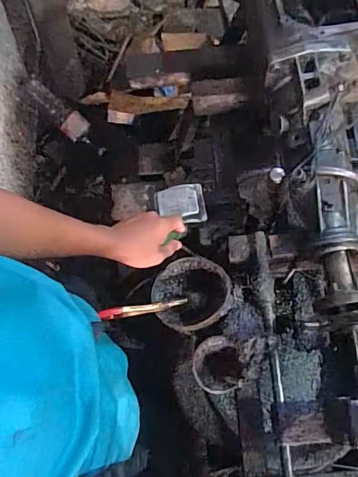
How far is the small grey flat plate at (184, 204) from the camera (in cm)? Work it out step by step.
Edges: (154, 204), (205, 204)
True span: about 8.9 cm
Apparent span = 205 - 154 = 51 px
Focal length: about 440 px
Depth = focal length * true span / apparent span = 440 * 8.9 / 51 = 76.8 cm
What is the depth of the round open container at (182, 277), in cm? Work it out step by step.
Edges: (150, 295), (233, 295)
True span: about 13.4 cm
Apparent span = 233 - 150 = 83 px
Depth = focal length * true span / apparent span = 440 * 13.4 / 83 = 71.0 cm
